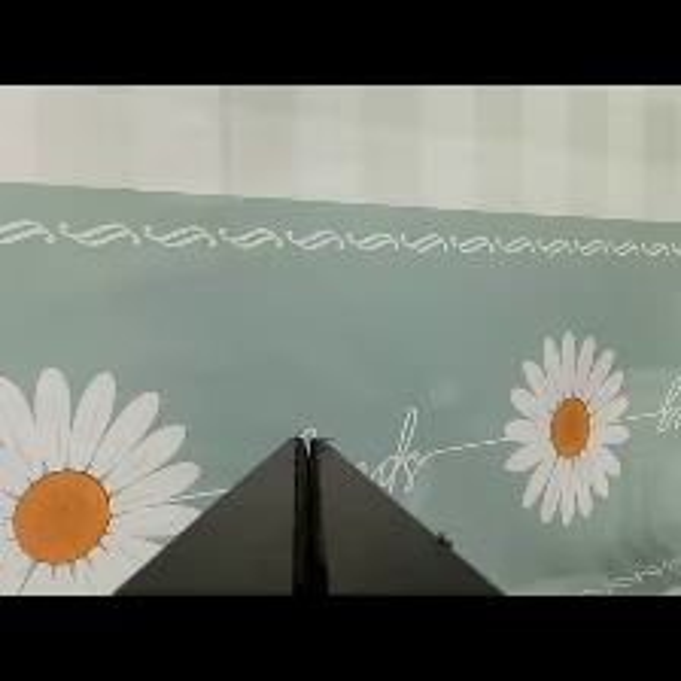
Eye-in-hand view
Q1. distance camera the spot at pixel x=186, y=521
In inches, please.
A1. 12.5 in

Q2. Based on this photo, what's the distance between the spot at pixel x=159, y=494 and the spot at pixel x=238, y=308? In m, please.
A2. 0.088 m

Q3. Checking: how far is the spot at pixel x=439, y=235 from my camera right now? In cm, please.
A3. 39.0 cm

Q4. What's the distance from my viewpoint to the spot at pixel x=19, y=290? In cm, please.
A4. 27.7 cm

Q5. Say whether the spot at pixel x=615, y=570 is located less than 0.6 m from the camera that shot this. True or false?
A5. True

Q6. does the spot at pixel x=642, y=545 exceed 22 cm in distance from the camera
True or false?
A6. True

